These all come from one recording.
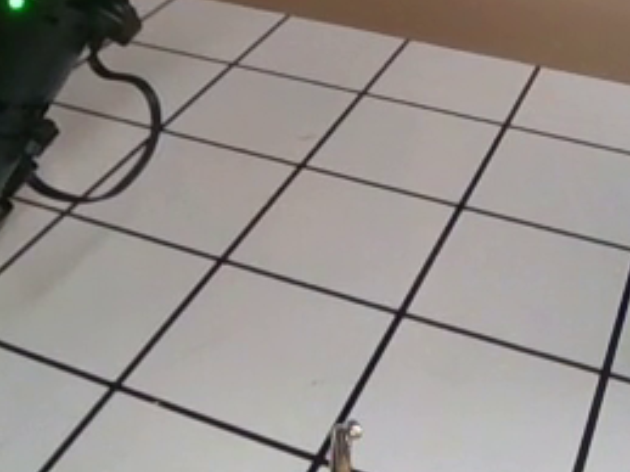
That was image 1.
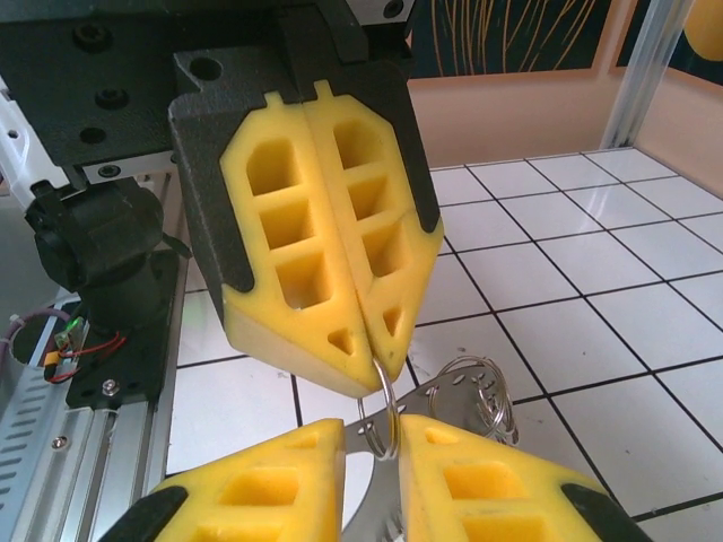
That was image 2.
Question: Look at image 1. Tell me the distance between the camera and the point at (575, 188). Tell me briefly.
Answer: 56.4cm from the camera.

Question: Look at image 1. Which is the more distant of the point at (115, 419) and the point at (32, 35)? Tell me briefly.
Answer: The point at (115, 419) is more distant.

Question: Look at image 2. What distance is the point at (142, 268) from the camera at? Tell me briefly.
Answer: About 38.0cm from the camera.

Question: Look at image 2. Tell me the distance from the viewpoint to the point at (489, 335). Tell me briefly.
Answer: Roughly 41.3cm from the viewpoint.

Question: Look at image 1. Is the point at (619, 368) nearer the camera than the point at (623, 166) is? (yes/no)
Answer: Yes.

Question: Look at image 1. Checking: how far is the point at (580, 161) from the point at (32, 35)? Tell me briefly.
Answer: Around 35.7cm.

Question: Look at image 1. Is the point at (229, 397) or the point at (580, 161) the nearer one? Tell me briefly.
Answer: It looks like the point at (229, 397) is nearer.

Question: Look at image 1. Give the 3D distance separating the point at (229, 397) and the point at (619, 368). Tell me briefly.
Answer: 18.0cm

